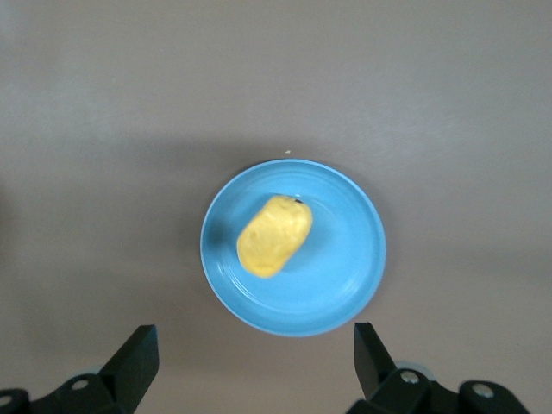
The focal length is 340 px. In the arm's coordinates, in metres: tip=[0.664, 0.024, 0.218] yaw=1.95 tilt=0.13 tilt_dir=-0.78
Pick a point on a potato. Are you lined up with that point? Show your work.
Potato: at (277, 232)
Spot straight below the gripper: (287, 237)
Gap right in the image ≈ -0.010 m
Gap up in the image ≈ 0.005 m
Image right, in the arm's axes = (cos(yaw), sin(yaw)) = (cos(1.95), sin(1.95)) = (-0.370, 0.929)
Image up, in the arm's axes = (-sin(yaw), cos(yaw)) = (-0.929, -0.370)
Move = gap right × image right + gap up × image up = -0.010 × (-0.370, 0.929) + 0.005 × (-0.929, -0.370) = (-0.001, -0.011) m
New position = tip + move = (0.664, 0.024) + (-0.001, -0.011) = (0.663, 0.013) m
Length of the move = √((-0.001)² + (-0.011)²) = 0.011 m
Lined up (within 0.02 m)? 0.011 < 0.02, so yes
